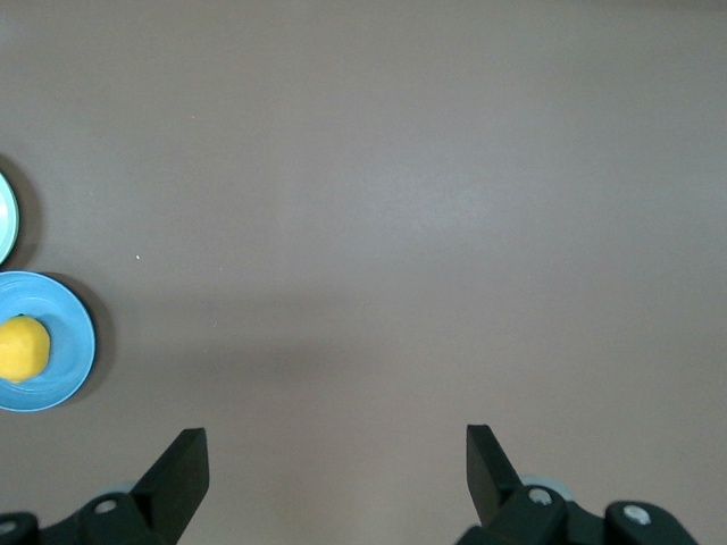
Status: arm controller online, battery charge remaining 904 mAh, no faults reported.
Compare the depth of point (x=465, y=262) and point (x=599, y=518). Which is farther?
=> point (x=465, y=262)
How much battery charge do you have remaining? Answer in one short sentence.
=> I have 904 mAh of battery charge remaining.
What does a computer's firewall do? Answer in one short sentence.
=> A firewall monitors network traffic and blocks connections that break its security rules.
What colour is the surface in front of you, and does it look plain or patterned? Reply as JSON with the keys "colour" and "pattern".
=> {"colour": "grey", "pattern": "plain"}
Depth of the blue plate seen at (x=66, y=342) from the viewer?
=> 619 mm
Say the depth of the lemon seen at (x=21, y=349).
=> 571 mm
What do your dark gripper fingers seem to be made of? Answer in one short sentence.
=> They seem to be made of black plastic, with metal screws.
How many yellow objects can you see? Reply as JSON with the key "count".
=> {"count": 1}
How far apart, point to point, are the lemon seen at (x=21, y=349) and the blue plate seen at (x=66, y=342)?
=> 55 mm
